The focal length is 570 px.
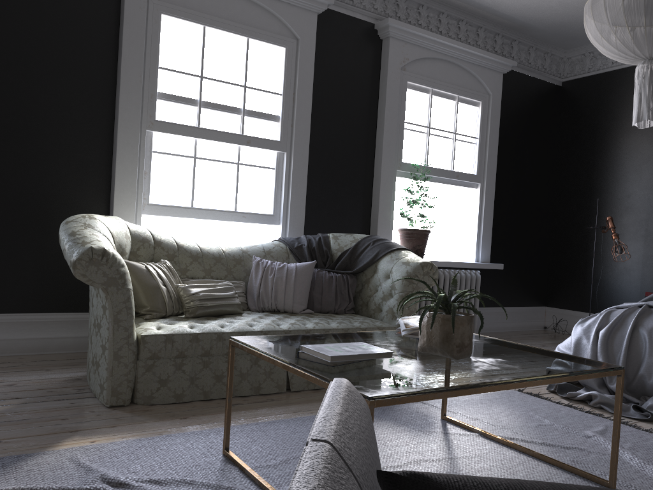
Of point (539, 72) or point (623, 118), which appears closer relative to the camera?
point (623, 118)

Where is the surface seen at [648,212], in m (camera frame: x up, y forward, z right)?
(0.53, 6.94, 3.95)

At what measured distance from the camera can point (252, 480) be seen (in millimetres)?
2407

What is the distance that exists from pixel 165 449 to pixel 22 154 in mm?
2924

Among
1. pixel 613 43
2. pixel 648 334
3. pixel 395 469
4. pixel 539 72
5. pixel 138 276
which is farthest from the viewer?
pixel 539 72

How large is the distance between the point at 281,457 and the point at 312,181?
3.63 metres

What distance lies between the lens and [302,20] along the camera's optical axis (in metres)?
5.55

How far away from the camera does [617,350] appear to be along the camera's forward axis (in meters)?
4.27

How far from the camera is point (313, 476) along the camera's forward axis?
562 mm

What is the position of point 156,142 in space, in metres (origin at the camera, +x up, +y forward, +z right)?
(1.00, 4.95, -1.49)

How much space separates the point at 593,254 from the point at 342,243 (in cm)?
420

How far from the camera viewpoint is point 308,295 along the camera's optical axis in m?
4.65

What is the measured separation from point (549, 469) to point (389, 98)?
443 centimetres

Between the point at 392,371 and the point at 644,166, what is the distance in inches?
247

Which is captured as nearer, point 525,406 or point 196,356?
point 196,356

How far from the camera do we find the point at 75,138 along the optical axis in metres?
4.62

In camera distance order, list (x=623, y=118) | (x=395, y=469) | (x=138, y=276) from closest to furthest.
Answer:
(x=395, y=469) → (x=138, y=276) → (x=623, y=118)

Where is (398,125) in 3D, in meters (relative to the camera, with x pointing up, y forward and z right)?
(1.46, 6.31, 0.81)

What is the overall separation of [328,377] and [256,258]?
2.83m

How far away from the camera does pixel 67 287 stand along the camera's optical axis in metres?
4.65

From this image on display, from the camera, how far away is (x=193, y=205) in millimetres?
5155

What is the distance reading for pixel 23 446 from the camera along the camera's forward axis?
8.67 feet

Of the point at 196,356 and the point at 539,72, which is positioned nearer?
the point at 196,356
